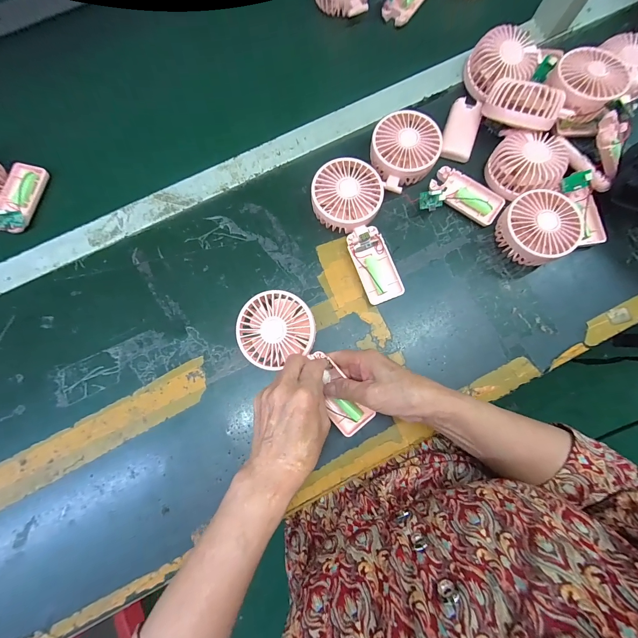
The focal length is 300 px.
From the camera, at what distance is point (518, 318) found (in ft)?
1.25

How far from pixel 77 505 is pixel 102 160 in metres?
0.47

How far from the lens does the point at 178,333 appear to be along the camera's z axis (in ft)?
1.25

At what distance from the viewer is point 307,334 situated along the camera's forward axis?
1.085 ft

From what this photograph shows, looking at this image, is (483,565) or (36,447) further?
(36,447)

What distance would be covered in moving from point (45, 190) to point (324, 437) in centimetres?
50.2

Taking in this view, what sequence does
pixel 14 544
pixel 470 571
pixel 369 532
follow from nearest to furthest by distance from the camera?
pixel 470 571
pixel 369 532
pixel 14 544

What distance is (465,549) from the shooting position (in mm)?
214

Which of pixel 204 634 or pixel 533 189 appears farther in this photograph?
pixel 533 189

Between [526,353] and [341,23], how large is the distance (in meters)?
0.57

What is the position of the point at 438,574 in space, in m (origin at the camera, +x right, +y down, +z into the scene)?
(0.080, 0.172, 0.205)

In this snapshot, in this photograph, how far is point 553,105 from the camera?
14.53 inches

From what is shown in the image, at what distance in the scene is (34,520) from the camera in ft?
1.13

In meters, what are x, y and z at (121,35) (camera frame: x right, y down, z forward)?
(-0.322, -0.462, 0.497)

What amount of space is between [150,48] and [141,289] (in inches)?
16.65

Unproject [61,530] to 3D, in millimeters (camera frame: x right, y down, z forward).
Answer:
(-288, 237, 342)

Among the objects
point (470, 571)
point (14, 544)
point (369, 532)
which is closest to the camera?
point (470, 571)

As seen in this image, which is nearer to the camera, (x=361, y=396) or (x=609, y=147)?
(x=361, y=396)

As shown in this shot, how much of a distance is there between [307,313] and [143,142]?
43.2cm

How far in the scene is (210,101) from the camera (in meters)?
0.54

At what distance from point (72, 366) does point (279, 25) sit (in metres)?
0.60

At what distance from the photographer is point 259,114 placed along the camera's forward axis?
563 millimetres

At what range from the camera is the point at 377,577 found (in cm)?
22.0
